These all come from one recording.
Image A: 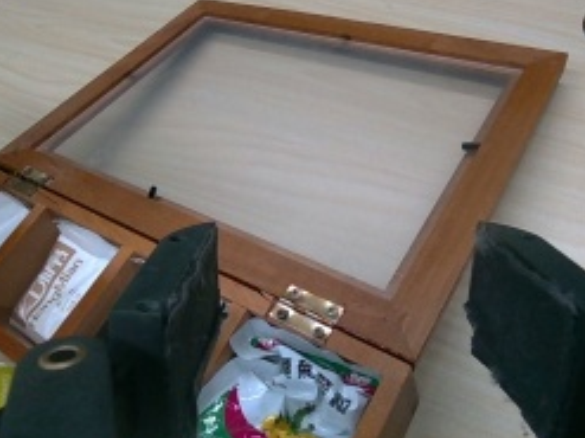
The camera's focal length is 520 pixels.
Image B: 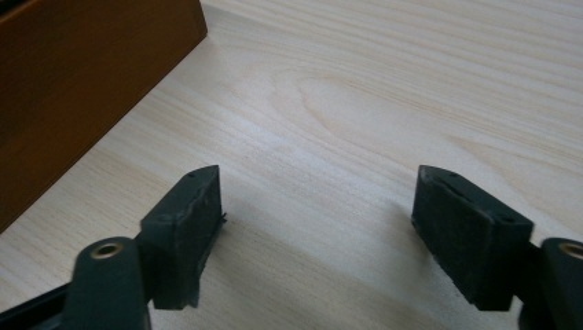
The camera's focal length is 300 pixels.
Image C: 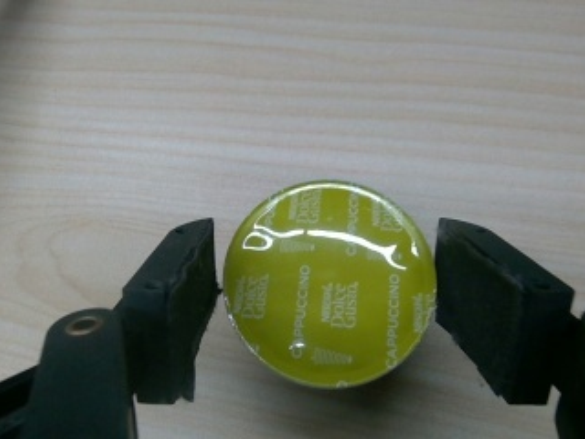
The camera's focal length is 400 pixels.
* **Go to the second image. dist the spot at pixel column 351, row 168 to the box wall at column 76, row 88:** 10 centimeters
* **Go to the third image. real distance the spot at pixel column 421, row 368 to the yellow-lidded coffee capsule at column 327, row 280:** 6 centimeters
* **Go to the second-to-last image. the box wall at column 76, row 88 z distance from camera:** 11 centimeters
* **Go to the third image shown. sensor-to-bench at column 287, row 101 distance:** 16 centimeters
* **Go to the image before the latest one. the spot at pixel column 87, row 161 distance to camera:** 12 centimeters
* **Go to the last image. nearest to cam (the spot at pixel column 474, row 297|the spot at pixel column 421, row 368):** The spot at pixel column 474, row 297
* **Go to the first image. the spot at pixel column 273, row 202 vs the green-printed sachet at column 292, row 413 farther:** The spot at pixel column 273, row 202
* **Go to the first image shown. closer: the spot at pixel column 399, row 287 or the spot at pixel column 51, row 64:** The spot at pixel column 399, row 287
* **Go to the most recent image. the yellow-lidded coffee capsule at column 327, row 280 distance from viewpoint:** 8 centimeters
